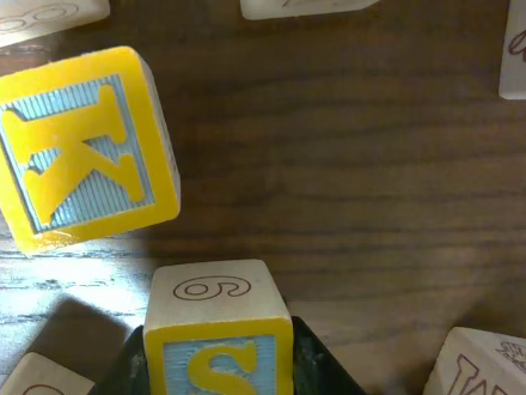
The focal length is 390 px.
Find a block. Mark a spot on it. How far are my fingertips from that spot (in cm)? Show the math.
Where the fingertips would meet: at (209, 356), depth ≈ 9.5 cm
Block: at (66, 121), depth ≈ 6.4 cm
Ahead = object depth - fingertip depth = 6.4 - 9.5 = -3.1 cm
Right of the fingertips ≈ -2.3 cm
Down from the fingertips ≈ -5.0 cm
Straight-line distance = √(ahead² + right² + down²) = √((-3.1)² + (-2.3)² + (-5.0)²) = 6.3 cm
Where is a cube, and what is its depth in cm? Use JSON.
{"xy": [505, 387], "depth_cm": 9.6}
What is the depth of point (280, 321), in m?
0.076
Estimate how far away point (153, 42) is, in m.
0.090
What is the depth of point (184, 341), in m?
0.074
